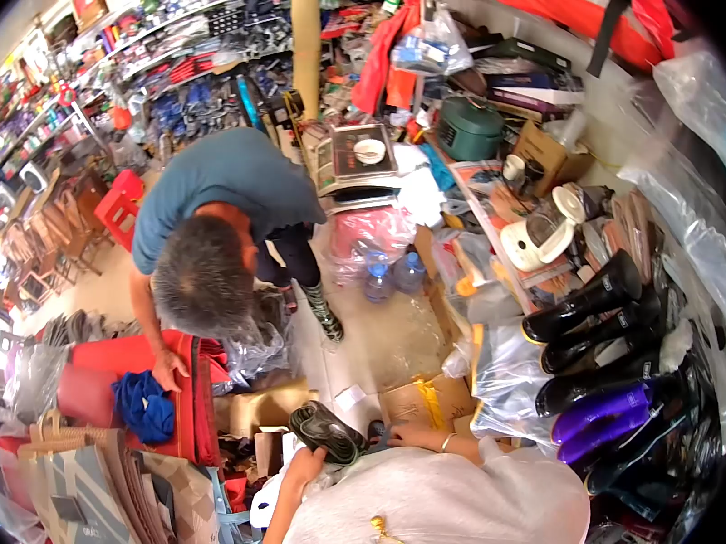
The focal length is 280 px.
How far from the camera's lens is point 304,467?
41.6cm

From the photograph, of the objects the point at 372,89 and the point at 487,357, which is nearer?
the point at 487,357

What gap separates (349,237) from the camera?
1252mm

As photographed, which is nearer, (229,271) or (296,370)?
(229,271)

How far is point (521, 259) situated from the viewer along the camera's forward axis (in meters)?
0.778

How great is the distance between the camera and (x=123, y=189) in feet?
5.301

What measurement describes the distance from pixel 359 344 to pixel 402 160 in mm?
924

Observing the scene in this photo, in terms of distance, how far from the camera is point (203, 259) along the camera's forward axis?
1.160 feet

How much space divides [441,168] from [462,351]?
2.492 ft

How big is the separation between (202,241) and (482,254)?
926 mm

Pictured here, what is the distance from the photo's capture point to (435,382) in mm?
963

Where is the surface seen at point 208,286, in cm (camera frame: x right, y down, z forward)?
(-22.2, 2.1, 35.7)

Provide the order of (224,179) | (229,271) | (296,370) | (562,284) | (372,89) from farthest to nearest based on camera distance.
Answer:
(296,370), (372,89), (562,284), (224,179), (229,271)

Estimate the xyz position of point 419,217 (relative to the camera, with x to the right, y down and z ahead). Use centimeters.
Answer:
(25.3, -24.3, 120.3)

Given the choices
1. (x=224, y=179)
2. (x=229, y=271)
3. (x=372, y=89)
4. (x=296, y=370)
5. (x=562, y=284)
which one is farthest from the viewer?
(x=296, y=370)

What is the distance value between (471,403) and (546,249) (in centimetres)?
63.0

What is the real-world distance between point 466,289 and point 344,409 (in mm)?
820

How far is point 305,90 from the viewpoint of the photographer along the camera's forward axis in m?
2.054

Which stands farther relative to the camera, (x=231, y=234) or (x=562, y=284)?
(x=562, y=284)

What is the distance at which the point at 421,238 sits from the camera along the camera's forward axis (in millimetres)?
1249

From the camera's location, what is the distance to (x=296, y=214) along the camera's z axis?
59.9 cm

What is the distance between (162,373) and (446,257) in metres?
1.081

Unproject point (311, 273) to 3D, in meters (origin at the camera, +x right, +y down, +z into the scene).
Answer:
(-0.213, 0.007, 1.146)
